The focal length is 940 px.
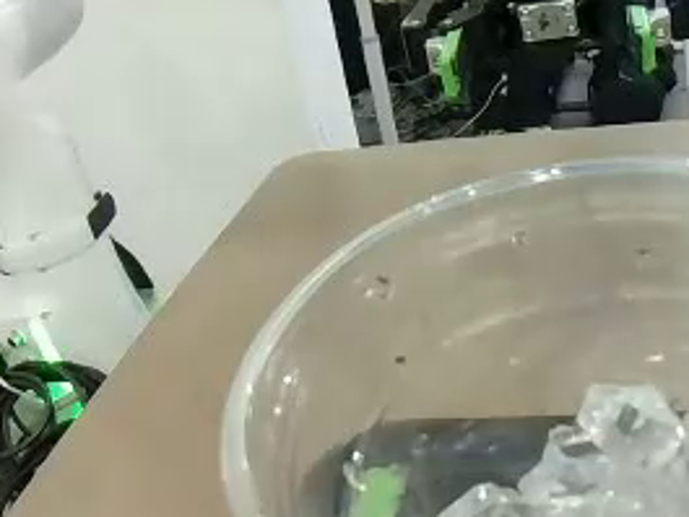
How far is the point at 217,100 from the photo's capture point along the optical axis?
1.96m

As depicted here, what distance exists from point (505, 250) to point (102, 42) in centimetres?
193.4

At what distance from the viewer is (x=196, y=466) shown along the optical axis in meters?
0.55

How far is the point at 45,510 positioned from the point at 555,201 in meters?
0.48

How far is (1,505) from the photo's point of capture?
718mm

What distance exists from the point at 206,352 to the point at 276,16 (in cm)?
129.4

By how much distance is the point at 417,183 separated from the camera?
32.23 inches

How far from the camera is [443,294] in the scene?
14.7cm

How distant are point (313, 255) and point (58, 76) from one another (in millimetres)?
1467

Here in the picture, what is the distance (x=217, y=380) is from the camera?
24.47 inches

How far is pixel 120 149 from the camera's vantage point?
2.08m

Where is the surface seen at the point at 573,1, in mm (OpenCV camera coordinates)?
(115, -133, 453)

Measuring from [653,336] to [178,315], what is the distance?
59.8 centimetres

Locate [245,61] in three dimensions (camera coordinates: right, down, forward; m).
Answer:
(-0.212, -0.404, 1.895)

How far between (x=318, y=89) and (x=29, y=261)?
1.26m

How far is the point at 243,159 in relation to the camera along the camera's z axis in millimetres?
2020

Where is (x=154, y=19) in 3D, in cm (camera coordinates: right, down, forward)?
(-41.0, -49.1, 188.6)

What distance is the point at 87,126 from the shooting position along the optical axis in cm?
205.9
